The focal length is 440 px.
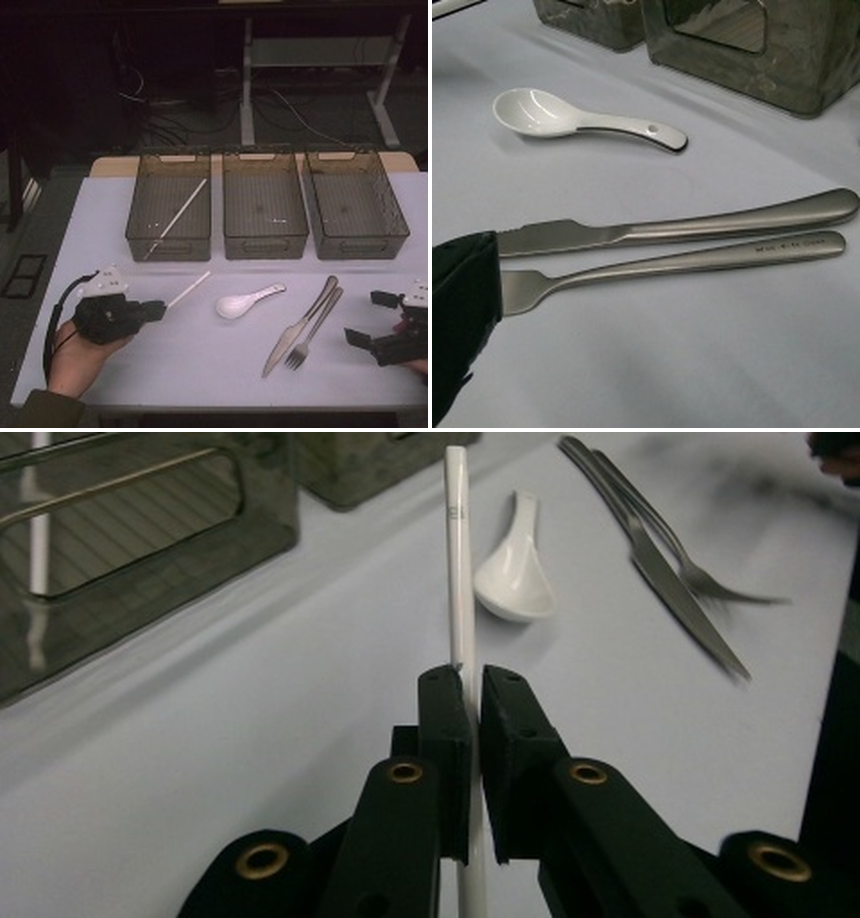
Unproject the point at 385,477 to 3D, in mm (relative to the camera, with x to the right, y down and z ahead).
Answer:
(-26, -118, 262)

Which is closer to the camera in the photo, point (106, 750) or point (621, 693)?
point (106, 750)

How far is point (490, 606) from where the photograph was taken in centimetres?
21.9

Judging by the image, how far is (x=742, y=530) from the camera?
318 mm

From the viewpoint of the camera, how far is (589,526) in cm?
28.8

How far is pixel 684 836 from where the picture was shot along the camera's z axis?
0.581 ft

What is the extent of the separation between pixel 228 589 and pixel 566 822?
196 mm

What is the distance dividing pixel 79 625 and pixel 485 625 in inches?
6.71

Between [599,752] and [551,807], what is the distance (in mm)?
135

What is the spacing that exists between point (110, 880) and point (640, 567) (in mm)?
294

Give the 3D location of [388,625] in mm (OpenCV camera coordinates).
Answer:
(-20, -24, 213)

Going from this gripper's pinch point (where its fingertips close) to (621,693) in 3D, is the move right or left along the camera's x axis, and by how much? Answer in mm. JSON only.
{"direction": "right", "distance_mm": 83}

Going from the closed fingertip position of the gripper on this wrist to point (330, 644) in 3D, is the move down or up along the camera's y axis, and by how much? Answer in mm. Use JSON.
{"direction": "up", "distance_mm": 21}

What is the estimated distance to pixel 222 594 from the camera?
20.6 centimetres

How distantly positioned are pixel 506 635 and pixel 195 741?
146mm

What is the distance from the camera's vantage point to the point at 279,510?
20.7cm

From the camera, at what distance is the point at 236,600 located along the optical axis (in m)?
0.21

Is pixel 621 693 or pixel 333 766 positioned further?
pixel 621 693

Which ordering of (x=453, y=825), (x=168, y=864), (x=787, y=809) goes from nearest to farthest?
(x=453, y=825) < (x=168, y=864) < (x=787, y=809)

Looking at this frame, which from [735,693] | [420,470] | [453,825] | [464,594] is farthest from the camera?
[420,470]

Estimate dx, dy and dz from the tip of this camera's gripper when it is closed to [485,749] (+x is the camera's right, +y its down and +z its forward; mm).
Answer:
(2, 8, -23)

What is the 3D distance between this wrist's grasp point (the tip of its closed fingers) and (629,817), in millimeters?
58

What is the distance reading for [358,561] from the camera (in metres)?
0.23

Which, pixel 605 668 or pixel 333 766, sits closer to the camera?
pixel 333 766

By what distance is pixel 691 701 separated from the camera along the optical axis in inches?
8.57

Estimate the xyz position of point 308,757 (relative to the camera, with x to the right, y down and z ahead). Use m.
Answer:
(-0.047, 0.032, 0.170)

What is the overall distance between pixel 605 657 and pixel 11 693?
251mm
